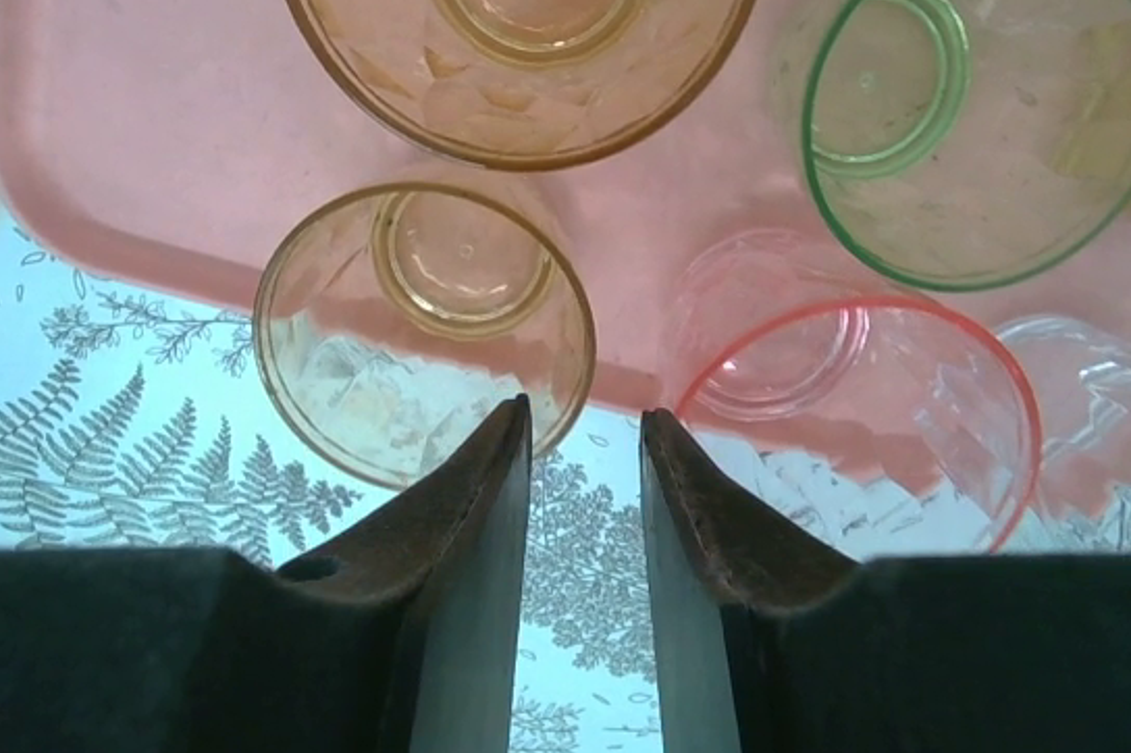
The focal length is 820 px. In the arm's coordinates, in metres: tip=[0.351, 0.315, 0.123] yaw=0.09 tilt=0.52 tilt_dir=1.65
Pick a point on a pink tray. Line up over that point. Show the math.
Pink tray: at (167, 123)
Spot straight below the gripper: (588, 259)
Gap right in the image ≈ -0.121 m
Gap up in the image ≈ 0.041 m
Image right, in the arm's axes = (cos(yaw), sin(yaw)) = (cos(0.09), sin(0.09)) = (0.996, 0.090)
Image up, in the arm's axes = (-sin(yaw), cos(yaw)) = (-0.090, 0.996)
Move = gap right × image right + gap up × image up = -0.121 × (0.996, 0.090) + 0.041 × (-0.090, 0.996) = (-0.124, 0.030) m
New position = tip + move = (0.351, 0.315) + (-0.124, 0.030) = (0.227, 0.345) m
Length of the move = √((-0.124)² + 0.030²) = 0.128 m
Lined up before the move (within 0.02 m)? 0.128 ≥ 0.02, so no
